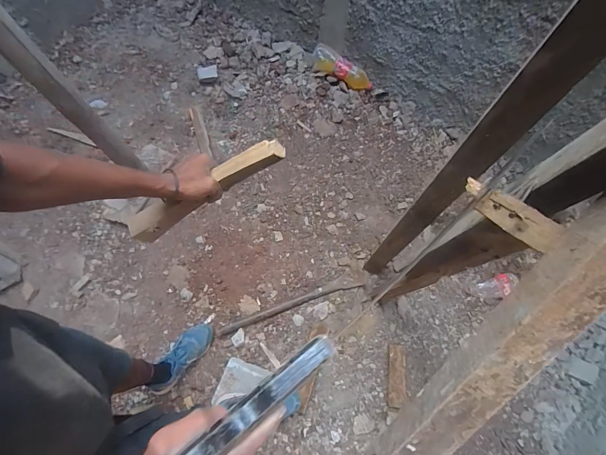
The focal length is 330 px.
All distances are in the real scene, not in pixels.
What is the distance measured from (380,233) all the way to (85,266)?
1.286 m

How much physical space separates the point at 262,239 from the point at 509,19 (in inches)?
47.44

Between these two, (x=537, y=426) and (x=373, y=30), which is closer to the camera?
(x=537, y=426)

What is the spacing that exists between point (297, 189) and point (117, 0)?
5.493 ft

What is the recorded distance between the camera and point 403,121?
5.526 feet

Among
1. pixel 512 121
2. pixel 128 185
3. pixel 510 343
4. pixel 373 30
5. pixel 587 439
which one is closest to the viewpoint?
pixel 510 343

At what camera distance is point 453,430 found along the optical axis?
0.405 metres

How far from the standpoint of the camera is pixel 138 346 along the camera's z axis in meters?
1.319

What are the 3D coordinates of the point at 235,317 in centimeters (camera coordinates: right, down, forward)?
(-26.9, 36.0, 132.9)

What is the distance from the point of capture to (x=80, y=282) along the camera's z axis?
141.4 cm

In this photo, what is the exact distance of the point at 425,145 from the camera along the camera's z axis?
1.628 meters

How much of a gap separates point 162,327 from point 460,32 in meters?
1.637

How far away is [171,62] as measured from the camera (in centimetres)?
181.7

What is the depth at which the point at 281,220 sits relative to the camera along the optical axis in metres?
1.467

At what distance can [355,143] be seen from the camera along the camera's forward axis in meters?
1.640

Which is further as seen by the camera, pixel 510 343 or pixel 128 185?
pixel 128 185

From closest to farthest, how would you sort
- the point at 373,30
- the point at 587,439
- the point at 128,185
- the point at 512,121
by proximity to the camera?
the point at 128,185
the point at 512,121
the point at 587,439
the point at 373,30

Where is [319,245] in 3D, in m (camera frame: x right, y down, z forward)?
(0.071, 0.079, 1.423)

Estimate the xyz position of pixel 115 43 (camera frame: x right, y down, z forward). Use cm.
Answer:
(-109.0, -106.9, 194.7)

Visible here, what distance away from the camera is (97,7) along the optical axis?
1.972 meters

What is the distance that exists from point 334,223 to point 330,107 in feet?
2.094

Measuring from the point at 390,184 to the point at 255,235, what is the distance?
67.6 centimetres

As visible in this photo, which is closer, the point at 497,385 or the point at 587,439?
the point at 497,385
